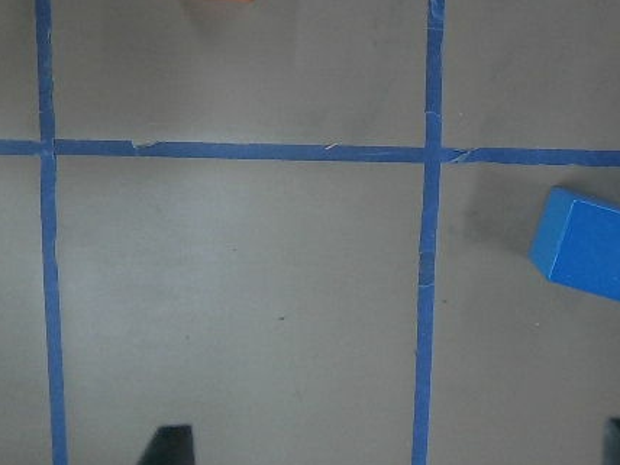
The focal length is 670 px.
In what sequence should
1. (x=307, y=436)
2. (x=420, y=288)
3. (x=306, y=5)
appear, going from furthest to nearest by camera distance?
(x=307, y=436), (x=420, y=288), (x=306, y=5)

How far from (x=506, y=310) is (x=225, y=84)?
0.756ft

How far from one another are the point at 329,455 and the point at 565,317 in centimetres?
18.2

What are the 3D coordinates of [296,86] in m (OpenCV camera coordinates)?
(-0.009, -0.091, 0.414)

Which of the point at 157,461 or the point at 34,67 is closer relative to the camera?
the point at 157,461

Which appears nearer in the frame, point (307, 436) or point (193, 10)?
point (193, 10)

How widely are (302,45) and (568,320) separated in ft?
0.80

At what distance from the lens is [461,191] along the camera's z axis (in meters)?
0.42

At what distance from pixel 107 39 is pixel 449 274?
262 mm

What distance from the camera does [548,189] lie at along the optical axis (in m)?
0.41

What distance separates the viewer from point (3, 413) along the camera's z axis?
0.48 m

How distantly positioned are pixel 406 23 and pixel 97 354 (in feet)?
0.97

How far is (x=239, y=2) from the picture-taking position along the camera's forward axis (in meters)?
0.41

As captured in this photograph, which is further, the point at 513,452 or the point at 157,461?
the point at 513,452

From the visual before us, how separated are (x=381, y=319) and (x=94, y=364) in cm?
19.6

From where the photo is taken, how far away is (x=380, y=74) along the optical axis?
1.337ft

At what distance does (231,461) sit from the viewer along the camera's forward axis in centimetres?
47.2

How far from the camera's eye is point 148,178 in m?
0.44

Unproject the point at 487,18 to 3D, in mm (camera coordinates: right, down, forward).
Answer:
(107, -130, 393)

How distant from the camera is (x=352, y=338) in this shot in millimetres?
445

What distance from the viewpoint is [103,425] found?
1.561 ft

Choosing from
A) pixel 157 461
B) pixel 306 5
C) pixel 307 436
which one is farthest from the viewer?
pixel 307 436

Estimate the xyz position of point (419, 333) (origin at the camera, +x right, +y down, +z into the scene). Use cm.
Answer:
(7.2, 6.6, 44.0)
